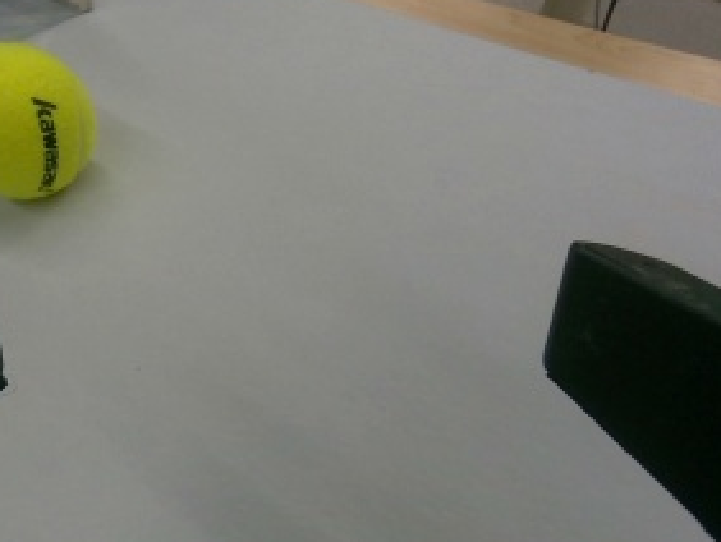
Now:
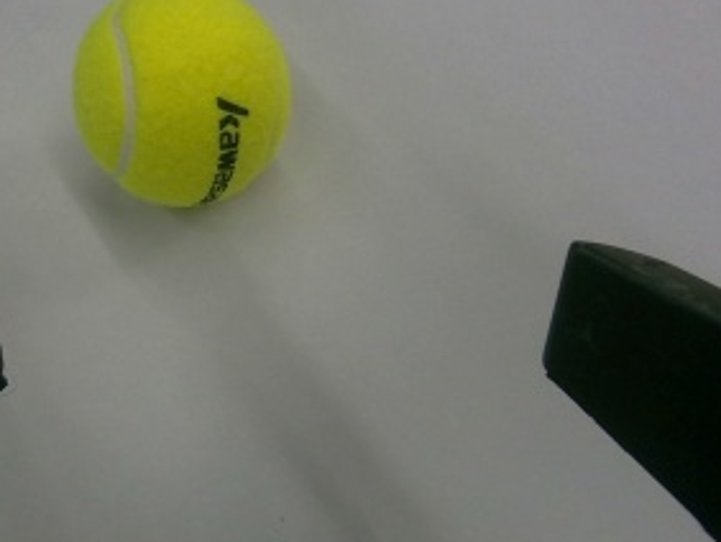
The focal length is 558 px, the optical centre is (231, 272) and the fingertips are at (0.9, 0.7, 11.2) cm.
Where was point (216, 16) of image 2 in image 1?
[23, 53]
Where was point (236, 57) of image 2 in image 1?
[40, 73]
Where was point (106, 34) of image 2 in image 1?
out of view
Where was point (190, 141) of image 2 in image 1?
[19, 128]
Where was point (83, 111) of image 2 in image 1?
out of view
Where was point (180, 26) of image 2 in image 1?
out of view
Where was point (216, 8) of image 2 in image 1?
[22, 50]
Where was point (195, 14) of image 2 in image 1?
[9, 53]
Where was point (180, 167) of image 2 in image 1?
[17, 148]
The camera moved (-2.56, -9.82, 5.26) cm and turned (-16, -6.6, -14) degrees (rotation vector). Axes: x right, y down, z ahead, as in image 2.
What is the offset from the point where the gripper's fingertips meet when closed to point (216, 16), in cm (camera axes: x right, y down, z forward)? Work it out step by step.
Same point in image 1: (23, 53)
Lens distortion: small
Without the rotation = (23, 53) rotated by (16, 6.6, 14) degrees = (150, -188)
Shift in y = -188 - 16 = -204 px
Pixels from centre = -188 - 272 = -460 px
Depth = (focal length · move down - pixels from centre · move ahead) / shift = (558 · (-9.82) - (-460) · 5.26) / (-204) = (-5479.56 - (-2419.6)) / (-204) = -3059.96 / (-204) = 15.0 cm
Right of the camera = (x - centre x) · depth / focal length = (216 - 231) · 15.0 / 558 = -0.4 cm
Down from the camera = (y - centre y) · depth / focal length = (16 - 272) · 15.0 / 558 = -6.9 cm
From the fingertips = (right, down, depth) - fingertips = (-0.4, -6.9, 15.0) - (0.9, 0.7, 11.2) = (-1.3, -7.6, 3.8) cm
Between the fingers? no
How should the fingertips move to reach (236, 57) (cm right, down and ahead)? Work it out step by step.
Same point in image 1: (40, 73)
Lens distortion: small
Without the rotation = (40, 73) rotated by (16, 6.6, 14) degrees = (165, -158)
Shift in y = -158 - 57 = -215 px
Pixels from centre = -158 - 272 = -430 px
Depth = (focal length · move down - pixels from centre · move ahead) / shift = (558 · (-9.82) - (-430) · 5.26) / (-215) = (-5479.56 - (-2261.8)) / (-215) = -3217.76 / (-215) = 15.0 cm
Right of the camera = (x - centre x) · depth / focal length = (236 - 231) · 15.0 / 558 = 0.1 cm
Down from the camera = (y - centre y) · depth / focal length = (57 - 272) · 15.0 / 558 = -5.8 cm
From the fingertips = (right, down, depth) - fingertips = (0.1, -5.8, 15.0) - (0.9, 0.7, 11.2) = (-0.8, -6.5, 3.8) cm
Between the fingers? no
